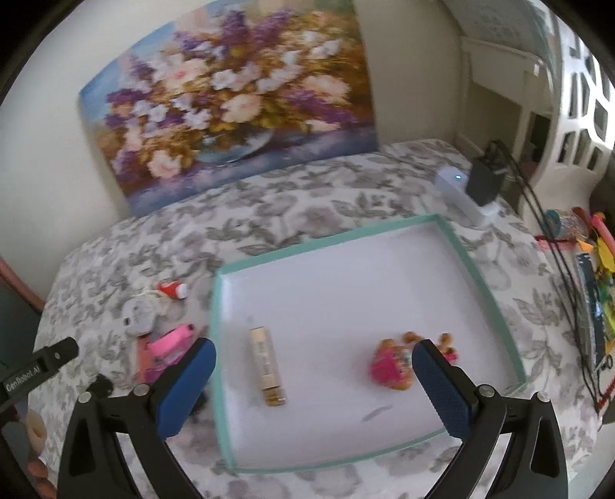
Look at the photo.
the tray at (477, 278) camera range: 22 centimeters
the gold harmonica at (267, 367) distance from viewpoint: 21 centimeters
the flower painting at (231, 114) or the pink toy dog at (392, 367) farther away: the flower painting
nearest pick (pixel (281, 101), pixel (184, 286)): pixel (184, 286)
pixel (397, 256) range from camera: 28 centimeters
